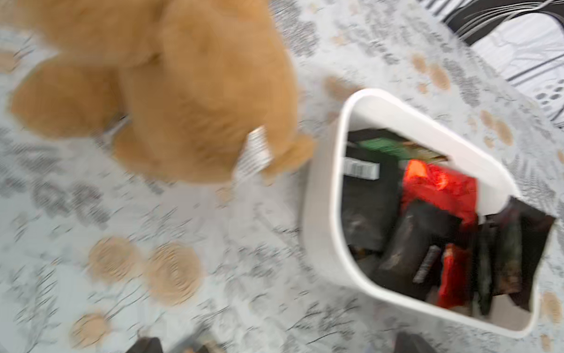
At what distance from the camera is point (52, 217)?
19.3cm

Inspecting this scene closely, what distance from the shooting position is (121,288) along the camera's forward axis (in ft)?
0.661

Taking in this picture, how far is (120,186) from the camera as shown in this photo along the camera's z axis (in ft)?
0.711

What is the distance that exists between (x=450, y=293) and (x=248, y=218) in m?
0.183

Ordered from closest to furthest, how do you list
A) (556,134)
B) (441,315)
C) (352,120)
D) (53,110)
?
(53,110)
(441,315)
(352,120)
(556,134)

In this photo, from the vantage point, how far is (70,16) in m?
0.115

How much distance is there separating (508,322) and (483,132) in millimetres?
273

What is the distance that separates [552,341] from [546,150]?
304mm

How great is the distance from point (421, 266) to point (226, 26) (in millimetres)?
250

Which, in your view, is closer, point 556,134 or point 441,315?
point 441,315

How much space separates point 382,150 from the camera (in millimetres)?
302

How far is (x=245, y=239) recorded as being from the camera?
9.89 inches

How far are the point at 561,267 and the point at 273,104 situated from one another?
0.536m

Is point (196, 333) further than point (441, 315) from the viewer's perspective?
No

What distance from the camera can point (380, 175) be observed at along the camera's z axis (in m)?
0.292

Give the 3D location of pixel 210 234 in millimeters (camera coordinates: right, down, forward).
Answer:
(-55, 41, 239)

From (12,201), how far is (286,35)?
10.72 inches

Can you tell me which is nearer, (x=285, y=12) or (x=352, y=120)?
(x=352, y=120)

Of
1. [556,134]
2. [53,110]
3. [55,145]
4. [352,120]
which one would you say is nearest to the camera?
[53,110]

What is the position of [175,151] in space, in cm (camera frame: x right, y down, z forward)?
(-6.0, -1.3, 17.5)

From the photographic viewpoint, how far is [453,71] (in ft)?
1.580

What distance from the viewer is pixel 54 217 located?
19.4 centimetres

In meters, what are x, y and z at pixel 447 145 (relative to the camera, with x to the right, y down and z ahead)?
(0.166, -0.029, 0.324)
